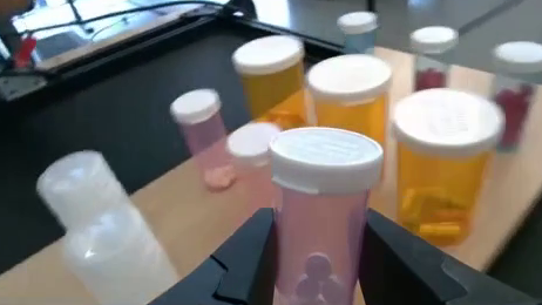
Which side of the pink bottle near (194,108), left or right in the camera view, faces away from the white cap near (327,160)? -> Left.
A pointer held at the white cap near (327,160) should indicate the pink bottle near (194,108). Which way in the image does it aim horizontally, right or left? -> Left.
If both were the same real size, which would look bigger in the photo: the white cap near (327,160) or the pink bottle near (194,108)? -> The white cap.
